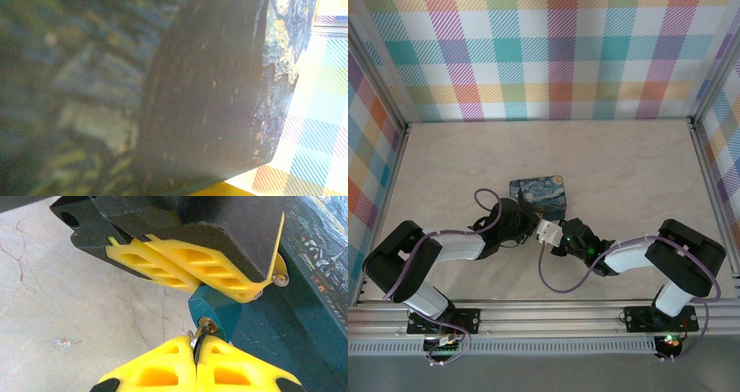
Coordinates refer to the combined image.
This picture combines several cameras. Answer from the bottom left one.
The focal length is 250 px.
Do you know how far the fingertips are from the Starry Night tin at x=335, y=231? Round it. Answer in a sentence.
The Euclidean distance from the gripper fingertips to the Starry Night tin at x=335, y=231 is 10 centimeters.

